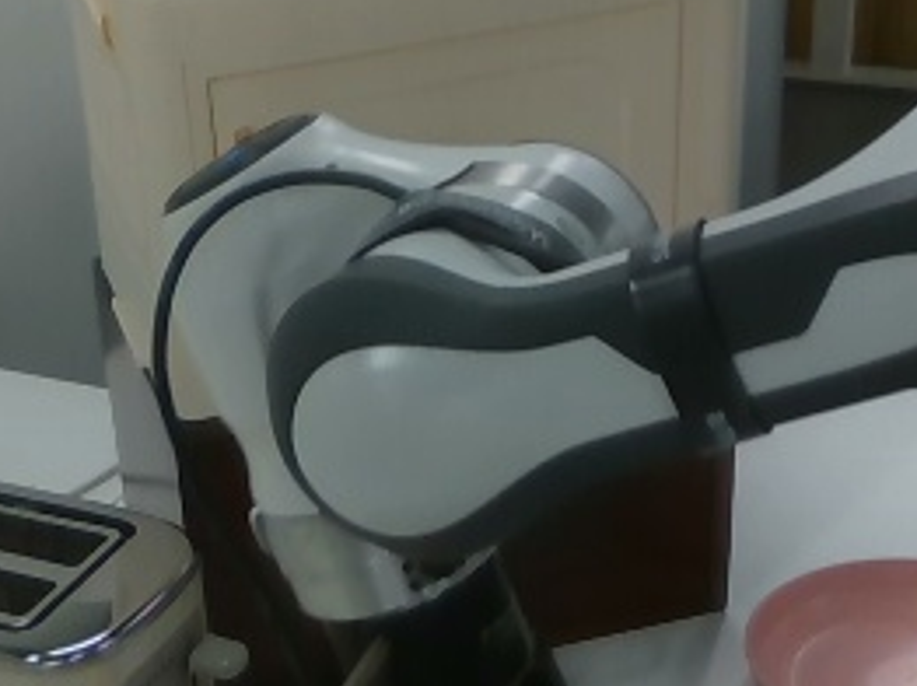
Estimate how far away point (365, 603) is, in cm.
81.2
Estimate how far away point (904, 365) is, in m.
0.61
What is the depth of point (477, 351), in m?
0.65
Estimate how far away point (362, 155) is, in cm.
75.5
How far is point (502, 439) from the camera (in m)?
0.65
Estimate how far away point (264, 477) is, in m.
0.81
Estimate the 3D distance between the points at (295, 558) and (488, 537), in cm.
14.5
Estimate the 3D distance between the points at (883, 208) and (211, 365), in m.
0.27
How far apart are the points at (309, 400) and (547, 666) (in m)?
0.29
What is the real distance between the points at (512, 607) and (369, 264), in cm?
20.5
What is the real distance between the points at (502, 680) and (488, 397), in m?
0.21
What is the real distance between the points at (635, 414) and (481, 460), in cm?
4.9
